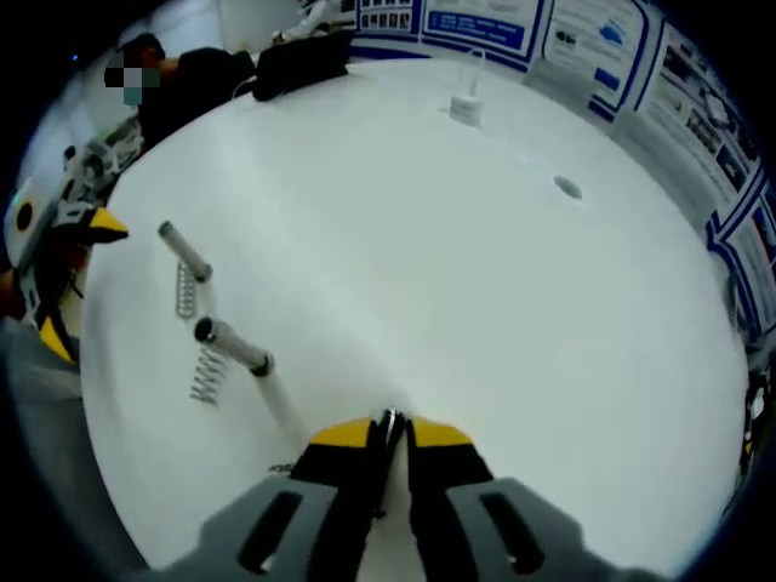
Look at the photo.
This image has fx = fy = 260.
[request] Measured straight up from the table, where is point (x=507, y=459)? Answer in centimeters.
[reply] 0.0 centimeters
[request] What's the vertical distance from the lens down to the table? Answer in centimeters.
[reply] 13.6 centimeters
